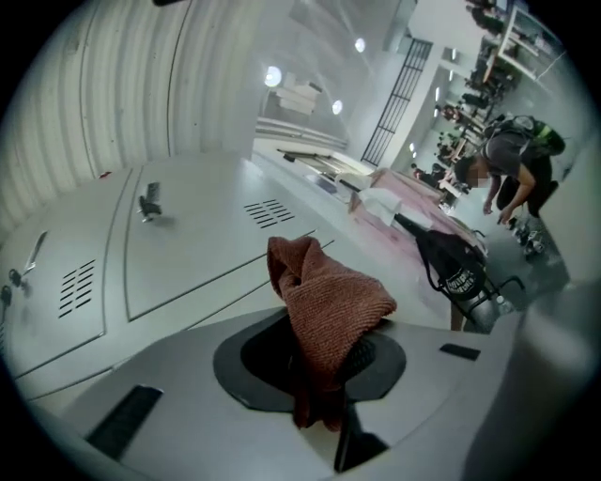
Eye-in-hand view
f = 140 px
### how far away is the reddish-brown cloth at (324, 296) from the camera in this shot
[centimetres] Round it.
7cm

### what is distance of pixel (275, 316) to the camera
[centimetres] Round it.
8cm

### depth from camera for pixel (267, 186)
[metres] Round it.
0.29m

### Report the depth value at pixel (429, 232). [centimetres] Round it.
65cm

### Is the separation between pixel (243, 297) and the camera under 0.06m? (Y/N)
N

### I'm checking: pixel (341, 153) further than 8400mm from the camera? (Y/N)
N

